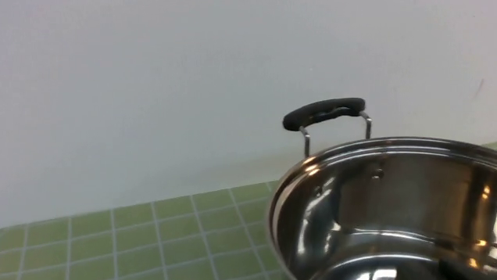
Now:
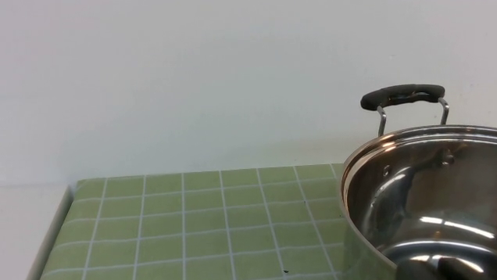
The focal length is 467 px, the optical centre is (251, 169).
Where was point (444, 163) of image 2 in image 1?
[374, 177]
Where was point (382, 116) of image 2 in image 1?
[305, 136]
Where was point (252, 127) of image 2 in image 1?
[181, 154]
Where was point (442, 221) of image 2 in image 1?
[379, 232]
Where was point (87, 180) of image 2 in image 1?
[7, 229]
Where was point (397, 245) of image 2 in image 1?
[334, 266]
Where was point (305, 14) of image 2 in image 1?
[220, 35]
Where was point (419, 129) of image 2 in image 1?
[340, 147]
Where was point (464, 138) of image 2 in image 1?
[387, 150]
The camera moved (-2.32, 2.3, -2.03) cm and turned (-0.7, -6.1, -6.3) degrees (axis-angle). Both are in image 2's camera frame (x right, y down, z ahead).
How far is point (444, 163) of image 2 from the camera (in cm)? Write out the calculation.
In image 1: (374, 177)
Lens distortion: small
Corrected for the turn = (374, 177) rotated by (0.7, 6.1, 6.3) degrees = (427, 188)
Parallax in y = 188 - 163 = 25 px
Pixels from centre = 188 - 169 = 19 px
Depth = (focal length * move down - pixels from centre * move ahead) / parallax = (467 * 2.3 - 19 * (-2.03)) / 25 = (1074.1 - (-38.57)) / 25 = 1112.67 / 25 = 44.5 cm
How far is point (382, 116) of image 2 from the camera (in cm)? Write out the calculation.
In image 1: (305, 136)
Lens distortion: small
Corrected for the turn = (305, 136) rotated by (0.7, 6.1, 6.3) degrees = (360, 139)
Parallax in y = 139 - 116 = 23 px
Pixels from centre = 139 - 169 = -30 px
Depth = (focal length * move down - pixels from centre * move ahead) / parallax = (467 * 2.3 - (-30) * (-2.03)) / 23 = (1074.1 - 60.9) / 23 = 1013.2 / 23 = 44.1 cm
